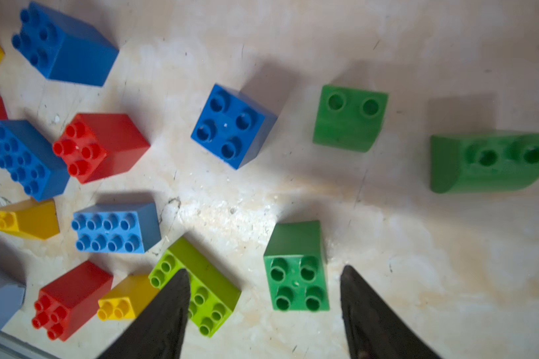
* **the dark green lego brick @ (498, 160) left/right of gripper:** right
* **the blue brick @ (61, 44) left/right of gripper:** left
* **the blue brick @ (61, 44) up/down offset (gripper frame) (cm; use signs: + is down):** -9
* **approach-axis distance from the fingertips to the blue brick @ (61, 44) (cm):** 9
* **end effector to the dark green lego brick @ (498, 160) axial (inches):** 1
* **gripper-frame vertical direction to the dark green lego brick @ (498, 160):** up
